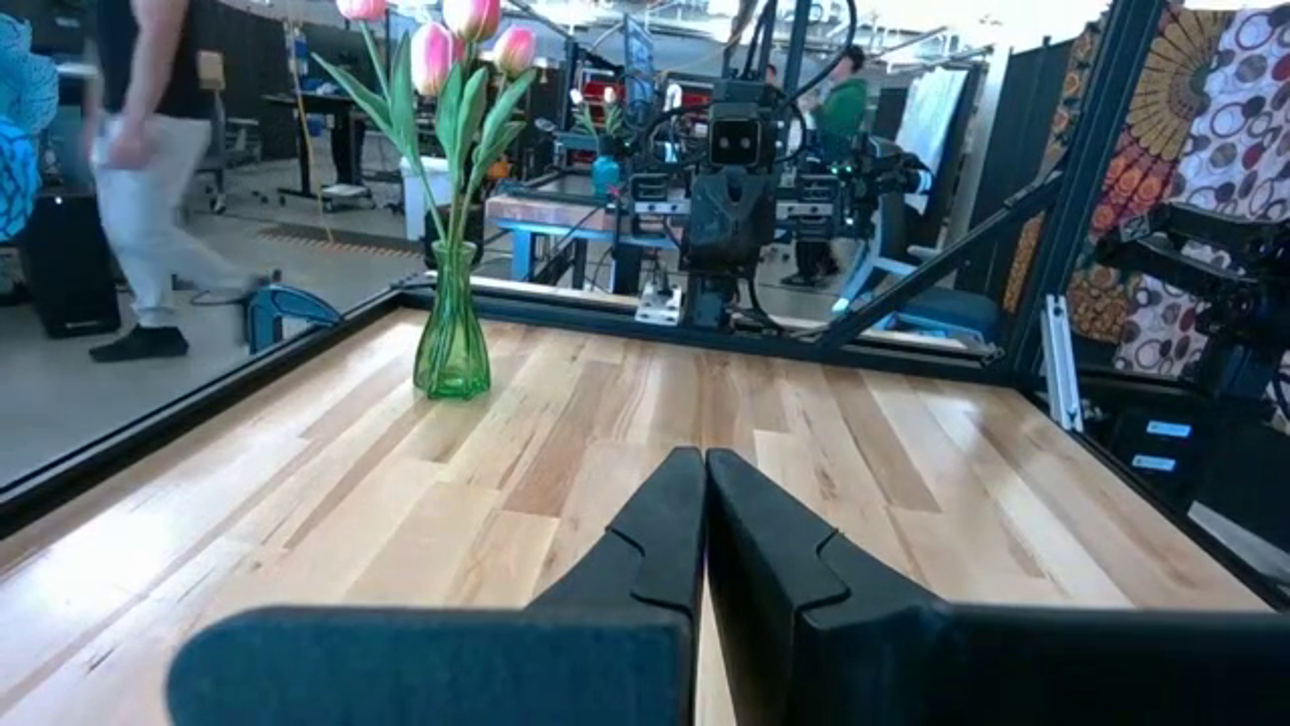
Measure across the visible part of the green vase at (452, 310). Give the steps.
Actual span ≈ 13.0 cm
Endpoints: (452, 245), (452, 398)
Apparent span = 398 - 245 = 153 px
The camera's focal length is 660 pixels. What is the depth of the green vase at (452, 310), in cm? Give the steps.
Distance = focal length · actual span / apparent span = 660 · 13.0 / 153 = 56.1 cm
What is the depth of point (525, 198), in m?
1.845
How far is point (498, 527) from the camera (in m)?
0.401
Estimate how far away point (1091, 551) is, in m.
0.442
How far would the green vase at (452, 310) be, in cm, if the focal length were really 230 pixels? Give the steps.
Distance = focal length · actual span / apparent span = 230 · 13.0 / 153 = 19.5 cm
